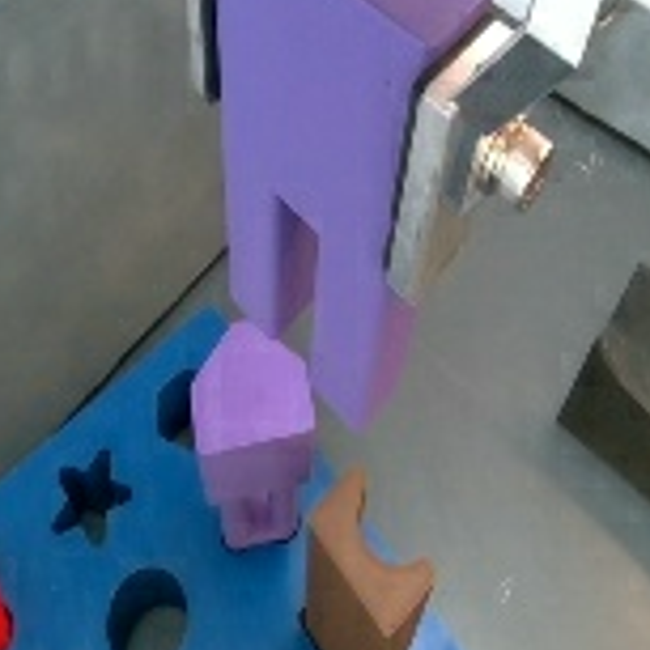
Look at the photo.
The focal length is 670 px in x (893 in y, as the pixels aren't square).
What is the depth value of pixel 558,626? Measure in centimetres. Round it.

41 cm

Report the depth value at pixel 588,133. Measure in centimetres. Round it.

60 cm

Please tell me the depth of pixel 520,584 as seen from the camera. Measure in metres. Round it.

0.42 m

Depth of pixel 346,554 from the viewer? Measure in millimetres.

270 mm

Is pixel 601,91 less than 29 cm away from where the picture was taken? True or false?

false

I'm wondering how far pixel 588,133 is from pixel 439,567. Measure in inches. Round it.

13 in

